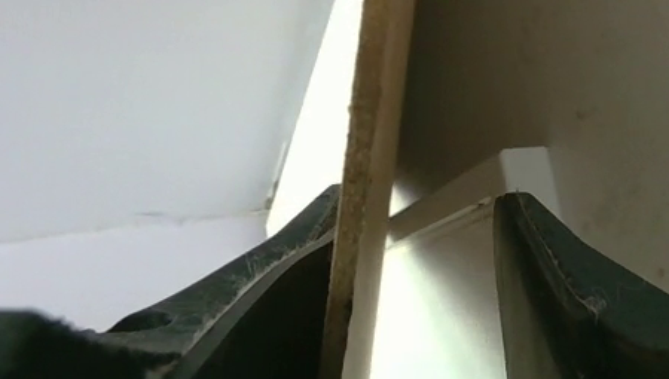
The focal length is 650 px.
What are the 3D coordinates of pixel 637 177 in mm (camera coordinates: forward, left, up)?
(231, -115, 4)

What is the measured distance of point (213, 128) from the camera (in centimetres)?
84.8

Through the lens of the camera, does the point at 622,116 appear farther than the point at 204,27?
No

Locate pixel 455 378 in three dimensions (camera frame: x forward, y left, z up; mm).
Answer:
(397, -75, -114)

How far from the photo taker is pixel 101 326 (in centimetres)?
99.6

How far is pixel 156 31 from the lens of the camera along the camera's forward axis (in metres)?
0.658

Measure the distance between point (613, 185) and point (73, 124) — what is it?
677mm

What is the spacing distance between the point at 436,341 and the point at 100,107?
50.5 centimetres

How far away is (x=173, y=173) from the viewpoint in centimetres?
94.2

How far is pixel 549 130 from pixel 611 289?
21.6 centimetres

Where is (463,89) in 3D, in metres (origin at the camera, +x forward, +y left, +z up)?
(0.367, -0.075, 0.058)

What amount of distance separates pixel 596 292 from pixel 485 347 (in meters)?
0.286

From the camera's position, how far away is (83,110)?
0.763 meters

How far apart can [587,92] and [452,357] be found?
20.6cm

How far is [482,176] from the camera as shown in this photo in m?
0.313

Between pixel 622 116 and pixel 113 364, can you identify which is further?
pixel 622 116

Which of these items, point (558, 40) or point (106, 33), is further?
point (106, 33)

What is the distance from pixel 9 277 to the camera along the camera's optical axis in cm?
100.0

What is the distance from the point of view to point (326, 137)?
69.9 centimetres

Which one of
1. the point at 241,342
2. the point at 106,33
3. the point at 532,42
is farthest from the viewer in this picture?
the point at 106,33

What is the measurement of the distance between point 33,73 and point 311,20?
27.8 cm

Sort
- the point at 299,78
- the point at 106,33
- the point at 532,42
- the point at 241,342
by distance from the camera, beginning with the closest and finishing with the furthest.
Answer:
the point at 241,342
the point at 532,42
the point at 106,33
the point at 299,78

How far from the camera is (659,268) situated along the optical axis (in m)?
0.225
